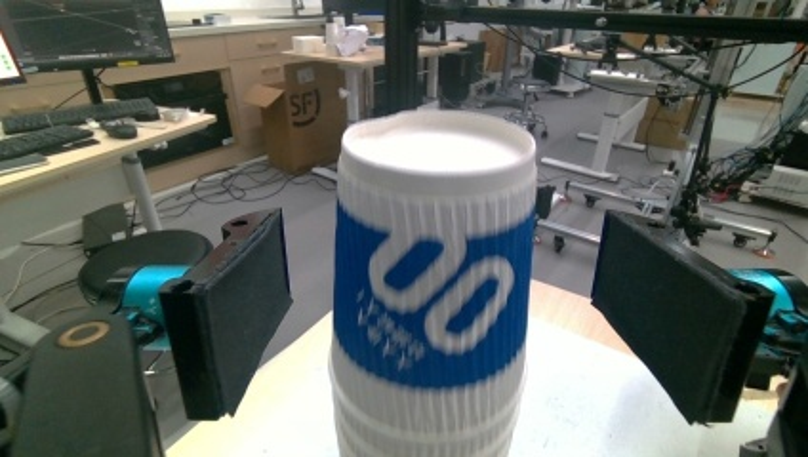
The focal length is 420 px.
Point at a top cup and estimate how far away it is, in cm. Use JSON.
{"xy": [433, 286], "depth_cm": 11.4}
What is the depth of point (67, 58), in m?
1.346
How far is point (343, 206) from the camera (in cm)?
12.0
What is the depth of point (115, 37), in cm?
141.8
